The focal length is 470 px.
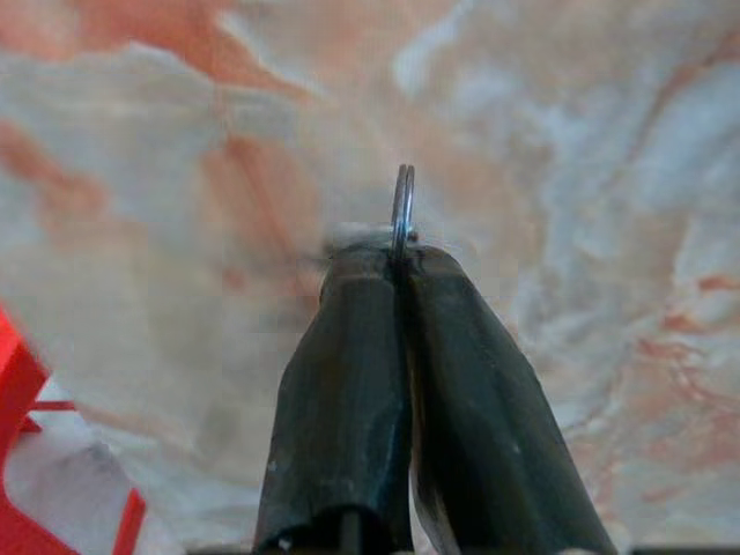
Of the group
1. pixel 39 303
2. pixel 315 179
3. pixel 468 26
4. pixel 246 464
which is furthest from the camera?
pixel 246 464

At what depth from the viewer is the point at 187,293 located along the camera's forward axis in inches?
7.61

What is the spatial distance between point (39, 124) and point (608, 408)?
0.911 feet

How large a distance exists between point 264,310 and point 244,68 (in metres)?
0.097

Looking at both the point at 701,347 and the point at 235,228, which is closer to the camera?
the point at 235,228

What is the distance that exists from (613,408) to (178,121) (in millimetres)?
244

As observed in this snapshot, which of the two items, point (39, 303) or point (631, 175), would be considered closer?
point (631, 175)

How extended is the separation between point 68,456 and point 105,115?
981 millimetres

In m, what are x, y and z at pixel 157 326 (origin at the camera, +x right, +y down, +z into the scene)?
(-0.093, 0.024, 0.205)

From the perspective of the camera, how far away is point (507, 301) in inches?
7.79

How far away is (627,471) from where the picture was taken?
28.5 cm

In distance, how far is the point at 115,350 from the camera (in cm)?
21.6

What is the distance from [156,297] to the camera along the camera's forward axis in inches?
7.67

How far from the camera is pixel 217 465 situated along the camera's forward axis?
28.2cm

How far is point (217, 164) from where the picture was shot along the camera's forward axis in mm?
159

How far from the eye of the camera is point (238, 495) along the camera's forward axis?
0.307 meters

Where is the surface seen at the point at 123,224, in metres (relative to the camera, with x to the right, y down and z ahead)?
(-0.091, -0.018, 0.173)

